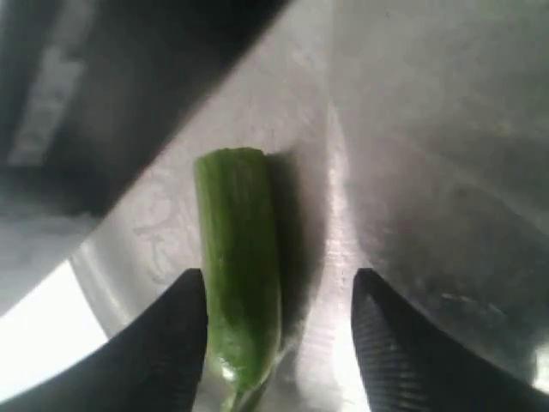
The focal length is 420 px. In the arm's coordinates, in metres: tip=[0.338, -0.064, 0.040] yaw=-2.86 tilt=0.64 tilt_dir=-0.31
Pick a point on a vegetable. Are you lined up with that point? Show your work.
Vegetable: pixel (238, 284)
Going straight down, the gripper lands at: (320, 280)
Offset right in the picture ≈ -0.014 m
Offset up in the picture ≈ 0.002 m
Picture right, in the arm's axes = (cos(yaw), sin(yaw)) = (cos(-2.86), sin(-2.86)) = (-0.961, -0.278)
Picture up, in the arm's axes = (-sin(yaw), cos(yaw)) = (0.278, -0.961)
Move = offset right · picture right + offset up · picture up = -0.014 · (-0.961, -0.278) + 0.002 · (0.278, -0.961) = (0.014, 0.002) m
Target = tip + move = (0.338, -0.064) + (0.014, 0.002) = (0.352, -0.062) m
Length of the move = √(0.014² + 0.002²) = 0.014 m
Lined up (within 0.02 m)? 0.014 < 0.02, so yes
